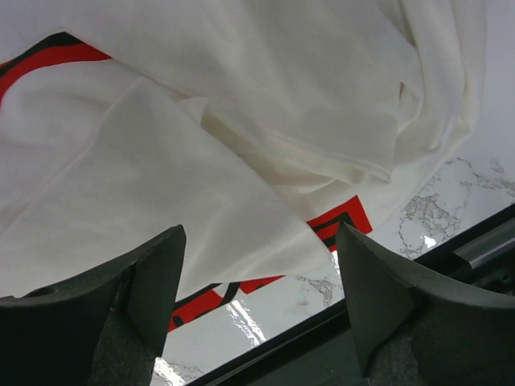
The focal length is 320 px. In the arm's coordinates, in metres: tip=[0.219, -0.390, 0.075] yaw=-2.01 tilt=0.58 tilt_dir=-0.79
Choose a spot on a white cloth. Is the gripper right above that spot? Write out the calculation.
White cloth: pixel (344, 100)
Where the gripper would land: (238, 192)
Gap right in the picture ≈ 0.066 m
Gap up in the picture ≈ 0.057 m
Picture right, in the arm's axes = (cos(yaw), sin(yaw)) = (cos(-2.01), sin(-2.01)) = (-0.425, -0.905)
Picture up, in the arm's axes = (-sin(yaw), cos(yaw)) = (0.905, -0.425)
Move = gap right * picture right + gap up * picture up = 0.066 * (-0.425, -0.905) + 0.057 * (0.905, -0.425) = (0.024, -0.084) m
Goal = tip + move = (0.219, -0.390) + (0.024, -0.084) = (0.243, -0.474) m
Distance to move = sqrt(0.024^2 + (-0.084)^2) = 0.087 m
Lined up (within 0.02 m)? 0.087 >= 0.02, so no
